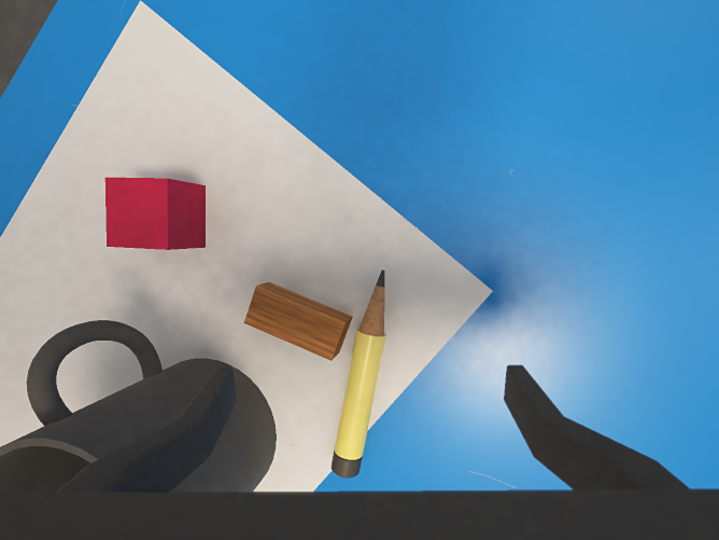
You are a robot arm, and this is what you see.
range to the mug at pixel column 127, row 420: 7.3 inches.
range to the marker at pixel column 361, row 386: 9.2 inches.
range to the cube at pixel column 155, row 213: 9.0 inches.
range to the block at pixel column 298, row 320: 9.3 inches.
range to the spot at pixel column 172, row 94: 10.2 inches.
